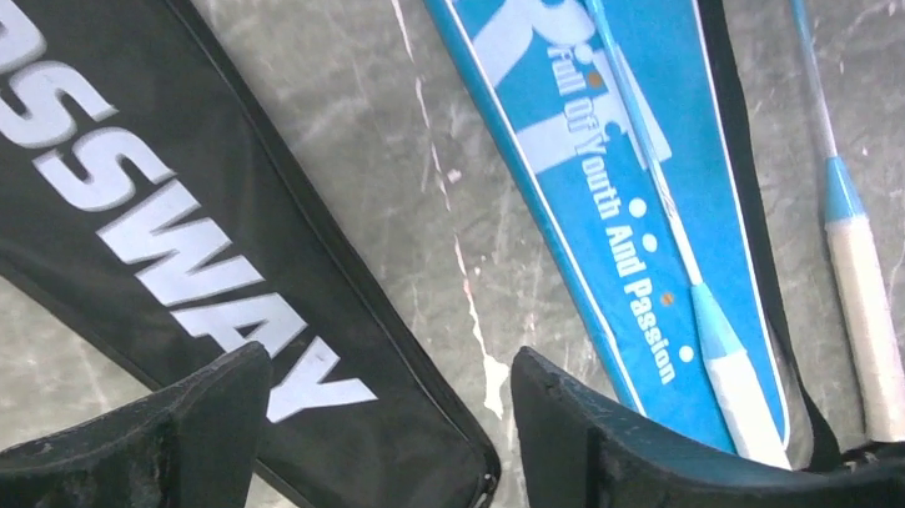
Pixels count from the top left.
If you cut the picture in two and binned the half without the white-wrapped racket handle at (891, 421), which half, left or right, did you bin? Left.
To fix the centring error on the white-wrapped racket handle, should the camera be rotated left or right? Right.
